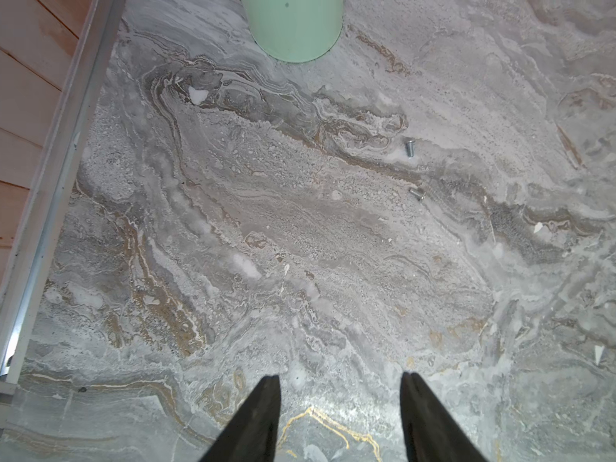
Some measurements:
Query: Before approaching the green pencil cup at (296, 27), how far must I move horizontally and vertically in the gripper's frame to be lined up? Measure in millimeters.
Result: 41 mm left, 142 mm up
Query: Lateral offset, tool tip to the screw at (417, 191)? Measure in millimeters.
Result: 79 mm right
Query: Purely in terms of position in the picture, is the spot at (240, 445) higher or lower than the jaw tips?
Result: lower
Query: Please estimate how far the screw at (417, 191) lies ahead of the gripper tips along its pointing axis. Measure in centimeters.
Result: 19.6 cm
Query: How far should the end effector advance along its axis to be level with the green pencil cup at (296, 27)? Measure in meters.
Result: 0.237 m
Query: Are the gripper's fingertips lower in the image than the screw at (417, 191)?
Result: yes
